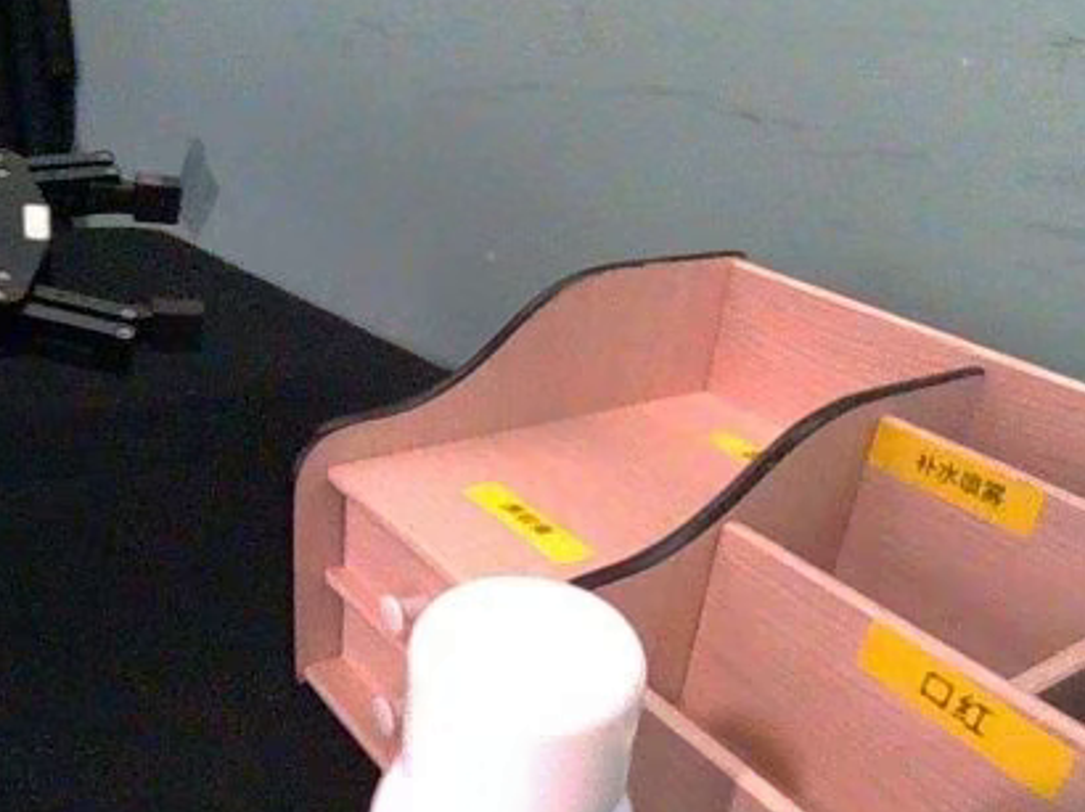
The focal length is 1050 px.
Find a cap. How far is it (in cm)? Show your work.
Position in the image: (522, 662)
Edge pixels: (409, 687), (632, 729)
Apparent size = √((632 - 409)² + (729 - 687)²) = 227 px
True size ≈ 3.2 cm
Distance = focal length × true size / apparent size = 1050 × 3.2 / 227 = 14.8 cm
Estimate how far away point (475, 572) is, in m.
0.287
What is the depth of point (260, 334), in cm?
67.6
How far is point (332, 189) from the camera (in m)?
0.697
